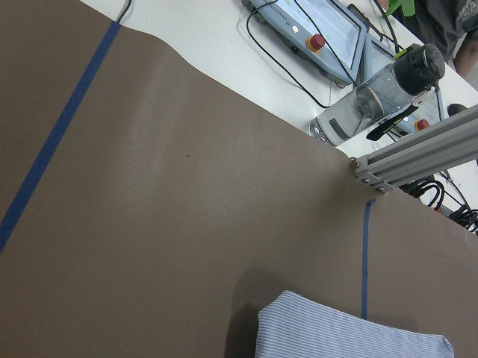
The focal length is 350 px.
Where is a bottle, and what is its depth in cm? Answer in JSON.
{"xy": [392, 89], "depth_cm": 52.2}
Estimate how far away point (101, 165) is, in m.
0.319
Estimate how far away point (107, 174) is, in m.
0.320
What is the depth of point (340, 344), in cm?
39.5
